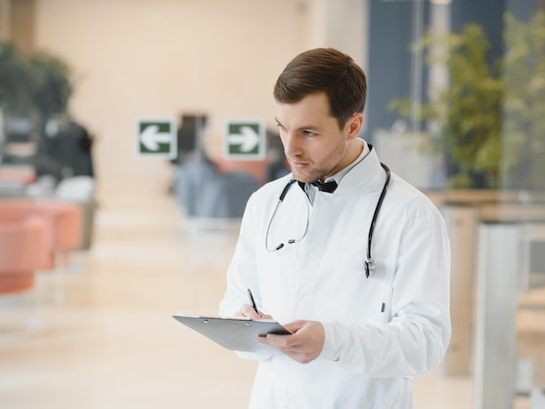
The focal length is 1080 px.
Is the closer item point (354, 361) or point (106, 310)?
point (354, 361)

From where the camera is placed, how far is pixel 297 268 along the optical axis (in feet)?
7.69

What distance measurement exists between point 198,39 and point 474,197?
264 centimetres

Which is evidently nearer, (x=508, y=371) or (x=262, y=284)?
(x=262, y=284)

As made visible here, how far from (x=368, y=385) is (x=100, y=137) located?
159 inches

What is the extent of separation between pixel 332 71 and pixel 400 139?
4509 millimetres

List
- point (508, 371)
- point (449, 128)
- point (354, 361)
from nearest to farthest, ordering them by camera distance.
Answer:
point (354, 361) → point (508, 371) → point (449, 128)

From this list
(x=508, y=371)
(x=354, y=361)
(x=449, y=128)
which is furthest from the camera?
(x=449, y=128)

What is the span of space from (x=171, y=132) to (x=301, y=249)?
3.85m

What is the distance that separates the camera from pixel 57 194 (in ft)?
20.8

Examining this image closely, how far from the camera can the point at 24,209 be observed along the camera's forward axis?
6.64 m

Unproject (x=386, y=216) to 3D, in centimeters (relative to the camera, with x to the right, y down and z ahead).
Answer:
(24, 3, 227)

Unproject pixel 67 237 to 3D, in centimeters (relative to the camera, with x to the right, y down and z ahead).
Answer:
(-120, 19, 633)

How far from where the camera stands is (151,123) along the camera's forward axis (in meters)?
6.12

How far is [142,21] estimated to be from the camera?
611 cm

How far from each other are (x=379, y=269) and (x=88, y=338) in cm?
430

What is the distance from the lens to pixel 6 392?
5933 mm

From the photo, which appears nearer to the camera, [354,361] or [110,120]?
[354,361]

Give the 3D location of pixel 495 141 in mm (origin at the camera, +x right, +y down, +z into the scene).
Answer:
(1627, -460, 7867)

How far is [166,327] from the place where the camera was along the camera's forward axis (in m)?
6.18

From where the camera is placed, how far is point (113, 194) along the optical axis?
6.25 metres

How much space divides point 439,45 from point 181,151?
6.12 ft

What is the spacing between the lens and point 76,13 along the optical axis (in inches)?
239
